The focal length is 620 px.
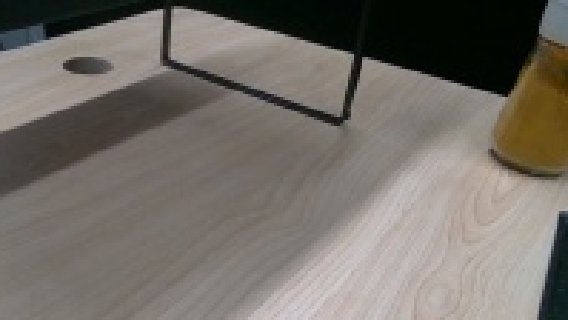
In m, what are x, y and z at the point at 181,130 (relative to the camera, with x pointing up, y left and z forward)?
(0.031, 0.106, 0.626)

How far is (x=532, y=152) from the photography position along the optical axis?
64.9cm

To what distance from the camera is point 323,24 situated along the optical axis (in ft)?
4.273

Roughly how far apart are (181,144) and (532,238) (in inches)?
12.41

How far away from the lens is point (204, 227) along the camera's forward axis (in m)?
0.476

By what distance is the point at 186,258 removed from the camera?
43.8 cm

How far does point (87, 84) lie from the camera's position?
0.694m

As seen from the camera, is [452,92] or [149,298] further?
[452,92]

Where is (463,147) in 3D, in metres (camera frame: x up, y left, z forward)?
(0.012, -0.184, 0.697)

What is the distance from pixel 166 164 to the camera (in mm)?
556

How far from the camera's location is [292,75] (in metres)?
0.818

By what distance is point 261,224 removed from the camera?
497mm

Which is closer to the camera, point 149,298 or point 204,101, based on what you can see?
point 149,298

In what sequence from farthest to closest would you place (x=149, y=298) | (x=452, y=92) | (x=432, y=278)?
(x=452, y=92) → (x=432, y=278) → (x=149, y=298)

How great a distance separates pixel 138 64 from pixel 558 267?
2.386 feet

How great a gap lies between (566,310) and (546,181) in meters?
0.592

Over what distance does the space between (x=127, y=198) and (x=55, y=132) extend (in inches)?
5.43

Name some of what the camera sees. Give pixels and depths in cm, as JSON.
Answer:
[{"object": "bench", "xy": [215, 287], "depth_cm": 41.6}, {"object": "spice jar", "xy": [566, 75], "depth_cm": 62.0}]
